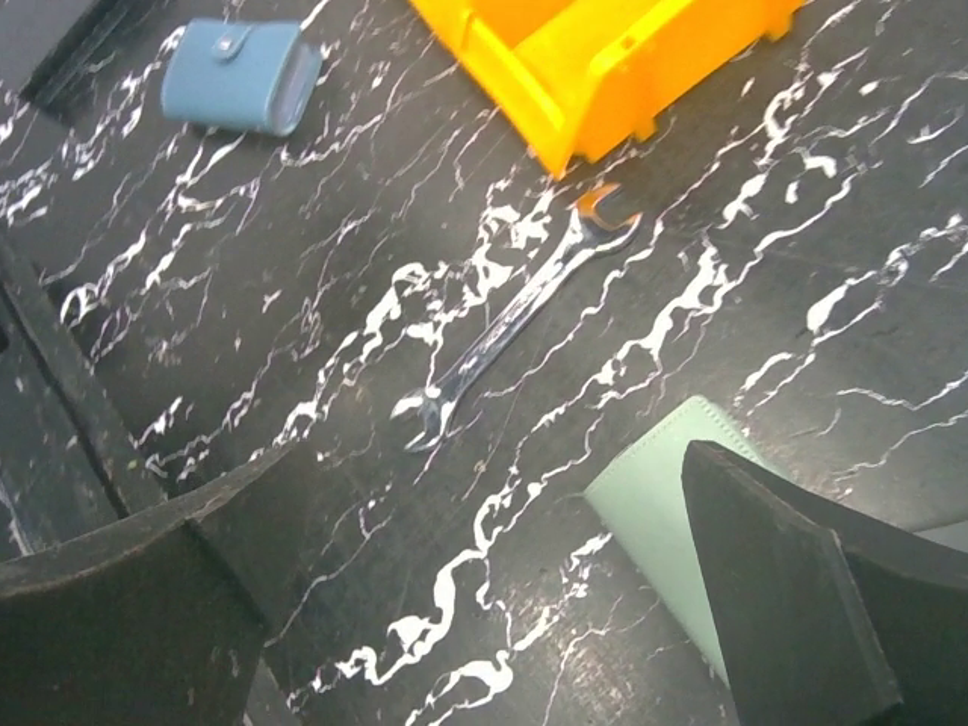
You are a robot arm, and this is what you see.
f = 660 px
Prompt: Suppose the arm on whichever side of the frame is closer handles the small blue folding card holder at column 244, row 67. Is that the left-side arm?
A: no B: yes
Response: B

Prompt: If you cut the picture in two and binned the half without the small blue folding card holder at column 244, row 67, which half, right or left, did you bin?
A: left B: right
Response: B

